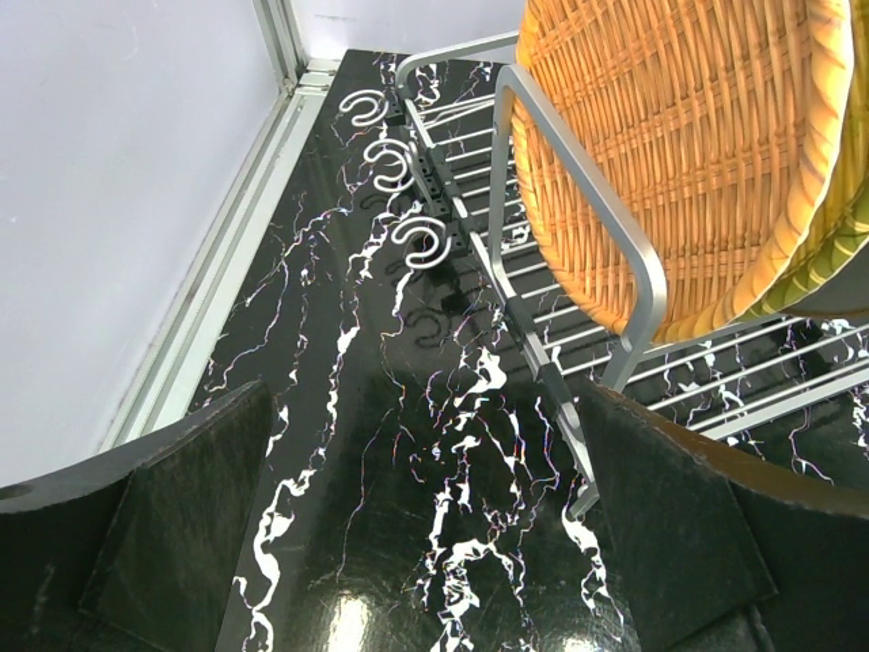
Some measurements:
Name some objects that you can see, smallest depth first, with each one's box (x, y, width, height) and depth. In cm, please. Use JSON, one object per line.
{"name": "orange wicker basket", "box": [513, 0, 341, 341], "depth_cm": 17.6}
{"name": "metal dish rack", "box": [387, 33, 482, 483], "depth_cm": 55.9}

